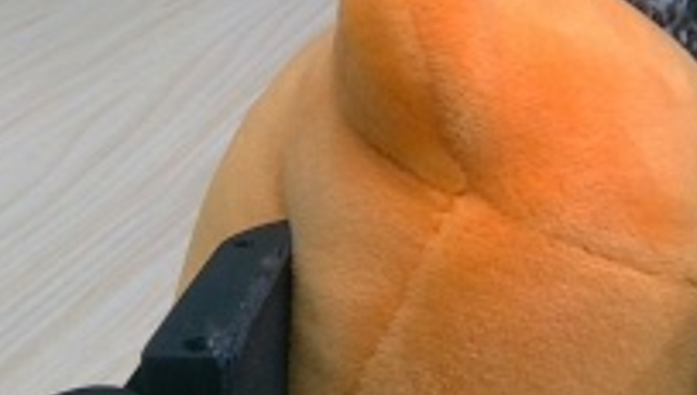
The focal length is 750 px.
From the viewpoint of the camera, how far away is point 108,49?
1.323ft

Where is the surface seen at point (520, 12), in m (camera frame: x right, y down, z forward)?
(0.020, -0.022, 0.086)

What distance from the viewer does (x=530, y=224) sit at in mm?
80

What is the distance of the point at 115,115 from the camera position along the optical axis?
34.8 centimetres

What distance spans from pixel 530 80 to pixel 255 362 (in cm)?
4.3

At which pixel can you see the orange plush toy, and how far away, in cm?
[475, 331], 7.9 cm

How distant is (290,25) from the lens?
0.41 metres

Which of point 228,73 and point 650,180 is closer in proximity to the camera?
point 650,180

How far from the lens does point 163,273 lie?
25.9cm

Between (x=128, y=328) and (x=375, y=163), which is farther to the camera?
(x=128, y=328)

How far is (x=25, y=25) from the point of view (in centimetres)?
43.6

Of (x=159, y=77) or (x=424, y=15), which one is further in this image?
(x=159, y=77)

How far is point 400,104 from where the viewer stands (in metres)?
0.08

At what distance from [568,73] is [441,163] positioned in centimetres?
1.8

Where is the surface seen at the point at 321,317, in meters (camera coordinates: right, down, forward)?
(-0.003, 0.014, 0.086)

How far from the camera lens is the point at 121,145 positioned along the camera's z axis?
32.6 cm
